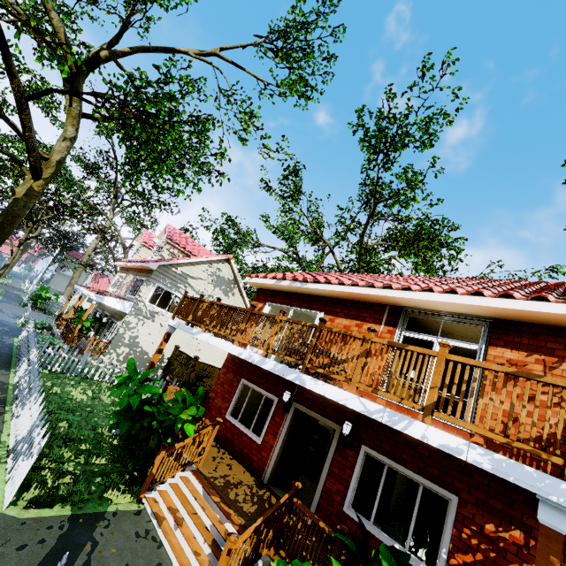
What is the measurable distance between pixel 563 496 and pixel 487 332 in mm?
4141

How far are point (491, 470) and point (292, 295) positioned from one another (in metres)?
8.18

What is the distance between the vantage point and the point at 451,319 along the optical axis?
677 centimetres

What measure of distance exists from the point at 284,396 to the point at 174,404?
10.3ft

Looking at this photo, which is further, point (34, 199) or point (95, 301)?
point (95, 301)

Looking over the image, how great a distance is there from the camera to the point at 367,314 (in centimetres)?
829

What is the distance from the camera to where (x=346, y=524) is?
6129 mm

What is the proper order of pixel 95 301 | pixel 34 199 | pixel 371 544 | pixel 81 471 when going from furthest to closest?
1. pixel 95 301
2. pixel 34 199
3. pixel 81 471
4. pixel 371 544

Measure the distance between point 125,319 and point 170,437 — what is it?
11.1m

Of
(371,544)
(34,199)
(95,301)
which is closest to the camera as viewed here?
(371,544)

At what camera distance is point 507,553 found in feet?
14.9

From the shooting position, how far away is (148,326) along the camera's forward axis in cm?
1714

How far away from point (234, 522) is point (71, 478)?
11.9ft

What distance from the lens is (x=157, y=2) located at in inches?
332

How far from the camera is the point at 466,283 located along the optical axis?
8.36m

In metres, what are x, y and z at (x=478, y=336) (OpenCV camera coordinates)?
(5.36, 1.46, 7.74)

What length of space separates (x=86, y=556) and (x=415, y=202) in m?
16.3

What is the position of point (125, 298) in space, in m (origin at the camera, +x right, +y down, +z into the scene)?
(-10.06, 0.99, 18.03)

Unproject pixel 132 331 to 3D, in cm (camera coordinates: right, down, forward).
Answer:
(-882, 282, 1656)

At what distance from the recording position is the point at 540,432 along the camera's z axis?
4930mm

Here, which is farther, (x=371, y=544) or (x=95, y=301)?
(x=95, y=301)

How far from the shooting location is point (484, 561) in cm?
465

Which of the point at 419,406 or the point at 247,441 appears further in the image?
the point at 247,441
